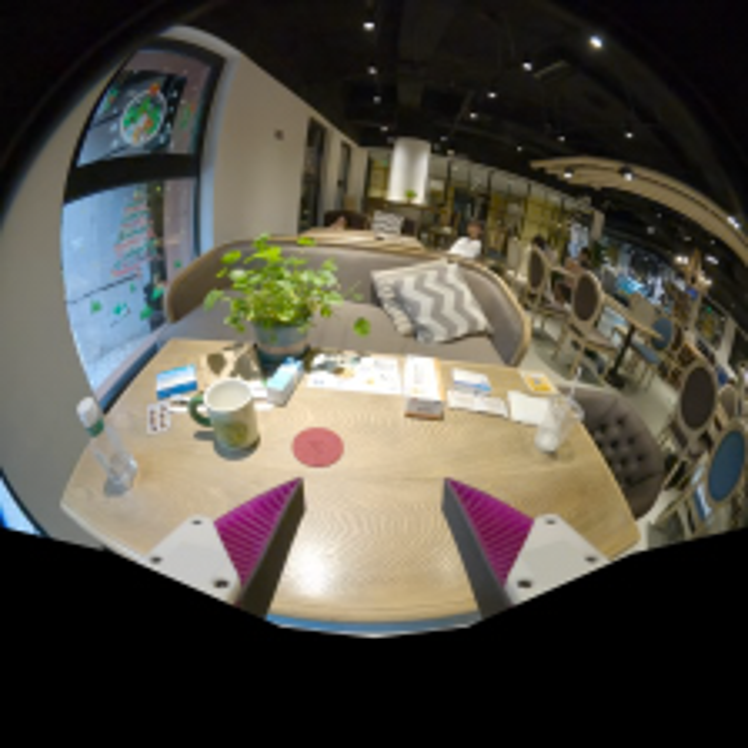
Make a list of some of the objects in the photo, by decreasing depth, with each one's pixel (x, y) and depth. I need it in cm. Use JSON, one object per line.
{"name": "gray chevron pillow", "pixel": [382, 222], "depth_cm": 352.1}
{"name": "round back chair", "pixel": [539, 275], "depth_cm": 252.2}
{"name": "round back chair", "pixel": [586, 298], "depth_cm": 193.9}
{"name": "gray chevron pillow", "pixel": [442, 308], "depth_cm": 134.8}
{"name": "gray sofa", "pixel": [185, 308], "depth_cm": 123.0}
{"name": "white paper sheet", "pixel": [525, 409], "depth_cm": 63.4}
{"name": "small cardboard box", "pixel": [422, 379], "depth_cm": 60.4}
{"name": "green potted plant", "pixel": [272, 292], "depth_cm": 55.3}
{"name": "red round coaster", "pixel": [318, 449], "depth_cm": 48.1}
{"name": "clear plastic cup", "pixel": [562, 415], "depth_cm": 47.3}
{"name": "white mug", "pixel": [232, 419], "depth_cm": 40.5}

